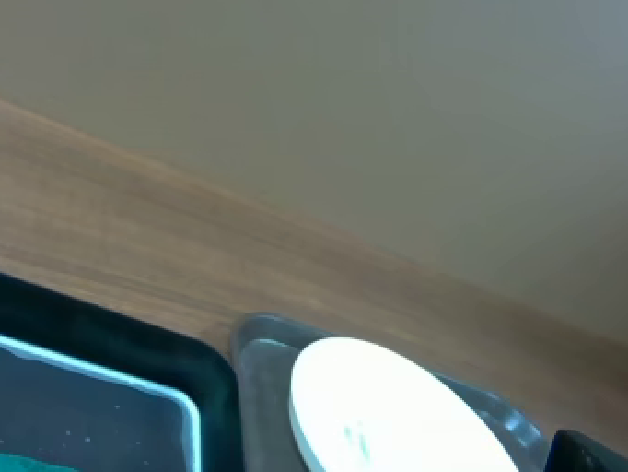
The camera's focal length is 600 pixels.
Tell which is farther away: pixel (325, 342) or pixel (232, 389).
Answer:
pixel (325, 342)
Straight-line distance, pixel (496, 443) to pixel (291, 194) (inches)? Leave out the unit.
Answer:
13.1
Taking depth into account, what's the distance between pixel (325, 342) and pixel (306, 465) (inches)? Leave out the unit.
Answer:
4.3
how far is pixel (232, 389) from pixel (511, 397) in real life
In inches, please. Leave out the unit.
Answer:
13.9
